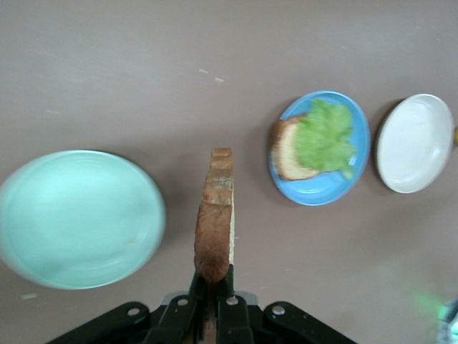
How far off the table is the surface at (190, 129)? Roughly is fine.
0 inches

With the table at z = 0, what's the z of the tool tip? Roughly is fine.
11 inches

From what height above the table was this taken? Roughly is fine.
17 inches

